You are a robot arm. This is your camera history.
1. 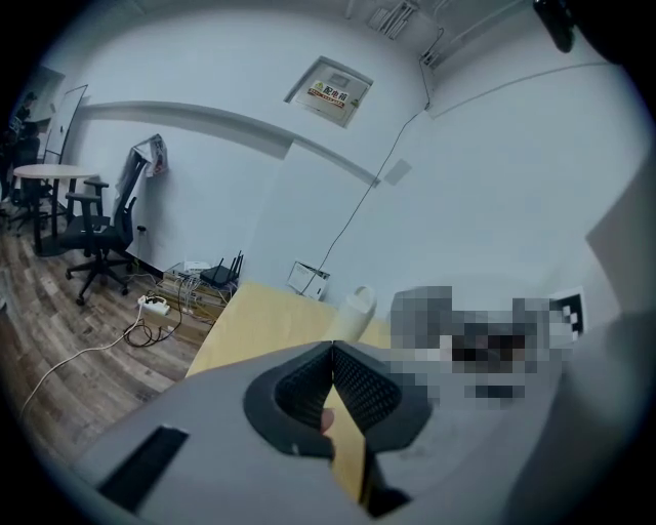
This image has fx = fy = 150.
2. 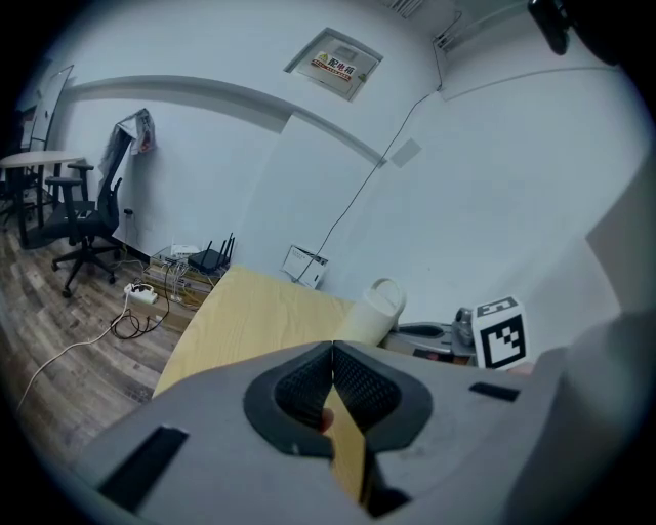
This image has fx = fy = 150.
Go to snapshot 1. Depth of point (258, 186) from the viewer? approximately 95.9 centimeters
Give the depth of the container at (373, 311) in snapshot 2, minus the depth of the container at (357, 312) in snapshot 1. -6.6 centimeters
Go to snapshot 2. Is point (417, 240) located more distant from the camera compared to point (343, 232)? no
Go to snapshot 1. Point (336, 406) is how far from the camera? approximately 22.2 centimeters
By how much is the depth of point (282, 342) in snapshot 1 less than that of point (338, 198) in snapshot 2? 62.5 centimeters
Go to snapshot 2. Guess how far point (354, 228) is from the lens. approximately 103.3 centimeters
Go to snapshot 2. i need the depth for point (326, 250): approximately 107.4 centimeters
